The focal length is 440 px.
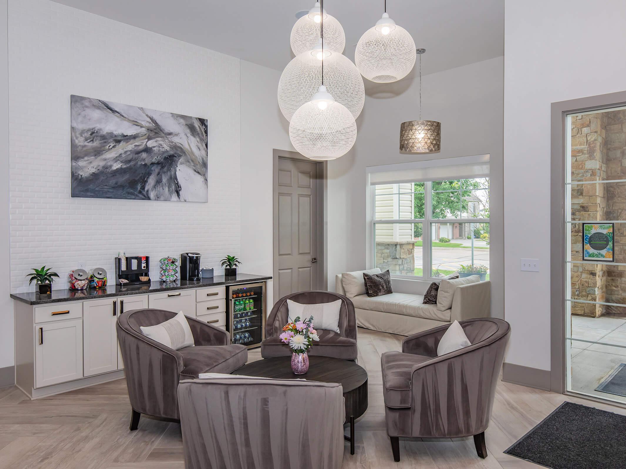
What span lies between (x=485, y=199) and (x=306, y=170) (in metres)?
2.53

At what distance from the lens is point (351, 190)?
6.98 m

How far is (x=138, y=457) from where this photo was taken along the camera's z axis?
273 centimetres

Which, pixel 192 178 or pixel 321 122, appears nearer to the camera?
pixel 321 122

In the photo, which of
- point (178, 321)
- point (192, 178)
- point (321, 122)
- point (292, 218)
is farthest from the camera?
point (292, 218)

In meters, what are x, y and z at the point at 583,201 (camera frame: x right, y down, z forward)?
(2.21, -0.27, 3.62)

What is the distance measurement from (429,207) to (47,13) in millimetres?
4869

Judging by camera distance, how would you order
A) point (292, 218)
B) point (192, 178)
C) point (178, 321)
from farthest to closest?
point (292, 218) → point (192, 178) → point (178, 321)

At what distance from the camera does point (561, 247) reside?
3.67 metres

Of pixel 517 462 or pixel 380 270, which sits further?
pixel 380 270

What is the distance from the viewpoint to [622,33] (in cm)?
336

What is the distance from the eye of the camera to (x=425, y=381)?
2599 mm

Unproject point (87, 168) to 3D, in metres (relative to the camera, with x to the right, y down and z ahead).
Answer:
(-2.15, -0.63, 4.24)

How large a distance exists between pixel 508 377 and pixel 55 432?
3652 mm

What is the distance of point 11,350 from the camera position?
3889 millimetres

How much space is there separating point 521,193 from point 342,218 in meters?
3.34

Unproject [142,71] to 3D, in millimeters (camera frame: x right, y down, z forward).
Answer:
(-1798, -1723, 4688)

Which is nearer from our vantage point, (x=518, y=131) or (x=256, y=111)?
(x=518, y=131)

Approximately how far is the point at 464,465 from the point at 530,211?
2.24 m

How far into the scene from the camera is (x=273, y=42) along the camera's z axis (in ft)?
16.5

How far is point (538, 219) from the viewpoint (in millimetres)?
3810

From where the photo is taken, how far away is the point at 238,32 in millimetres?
4773

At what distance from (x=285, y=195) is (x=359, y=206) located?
1.29 metres
